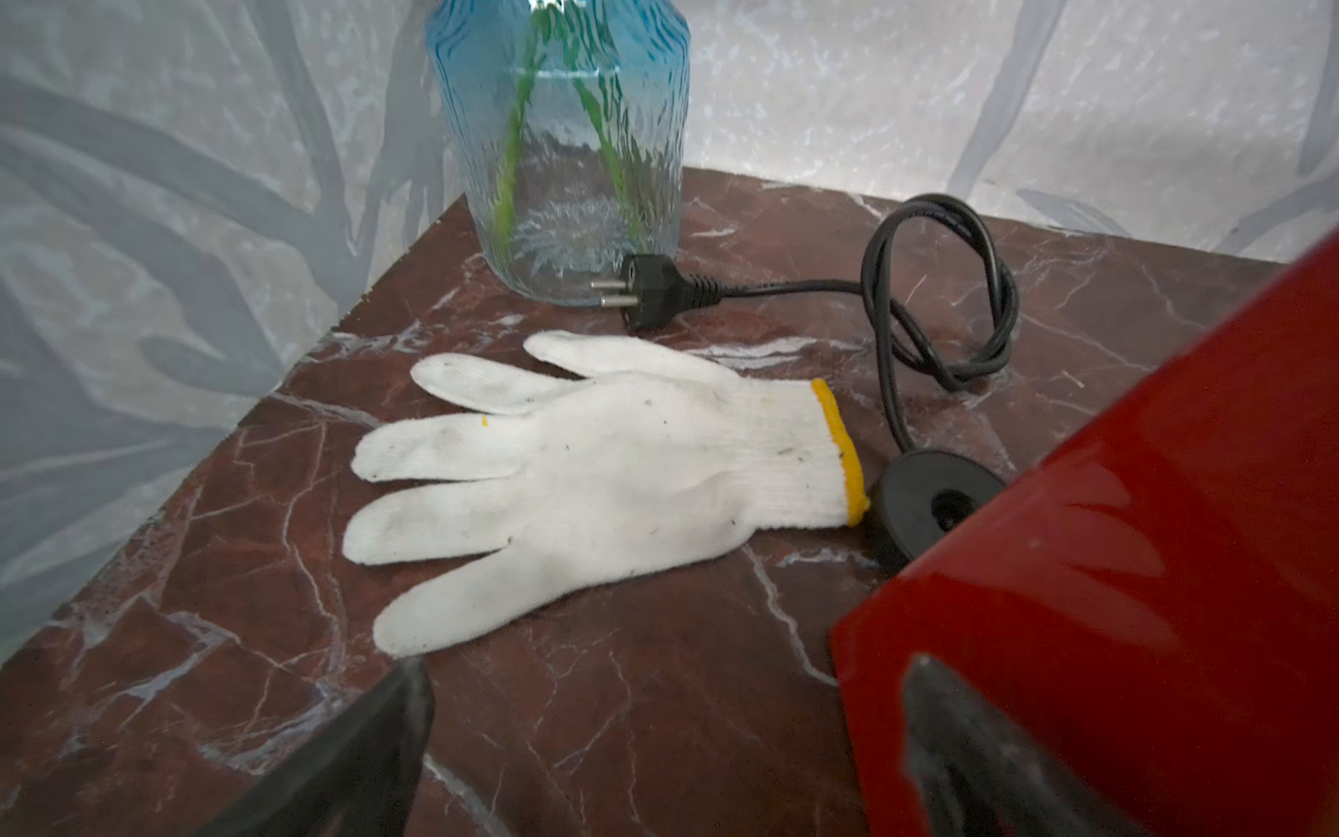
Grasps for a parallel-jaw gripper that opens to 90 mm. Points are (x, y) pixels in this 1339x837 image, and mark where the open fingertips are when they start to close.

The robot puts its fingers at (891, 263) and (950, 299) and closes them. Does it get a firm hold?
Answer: No

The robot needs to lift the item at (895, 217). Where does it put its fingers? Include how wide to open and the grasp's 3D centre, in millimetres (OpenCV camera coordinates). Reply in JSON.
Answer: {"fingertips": [[845, 259], [901, 294]], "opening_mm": 37, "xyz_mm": [113, -72, 257]}

